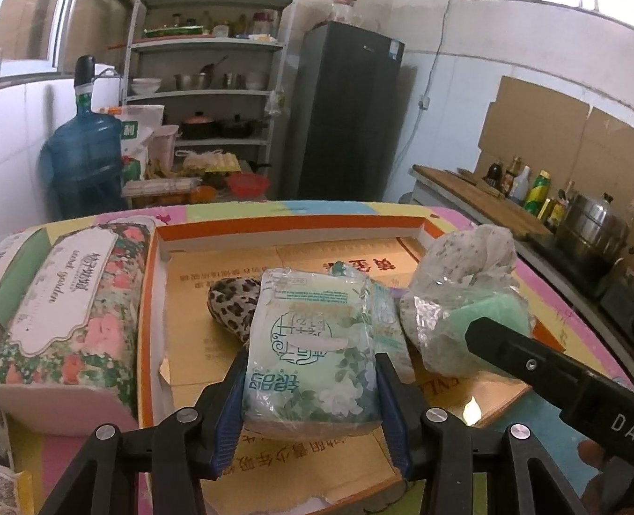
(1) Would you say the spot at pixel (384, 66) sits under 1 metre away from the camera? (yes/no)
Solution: No
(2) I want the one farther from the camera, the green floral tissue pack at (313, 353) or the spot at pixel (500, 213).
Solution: The spot at pixel (500, 213)
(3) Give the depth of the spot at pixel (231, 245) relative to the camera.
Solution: About 25.4 centimetres
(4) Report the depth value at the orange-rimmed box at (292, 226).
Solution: About 27.3 centimetres
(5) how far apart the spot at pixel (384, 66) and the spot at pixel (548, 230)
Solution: About 137.6 centimetres
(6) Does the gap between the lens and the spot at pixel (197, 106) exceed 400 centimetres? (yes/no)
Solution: No
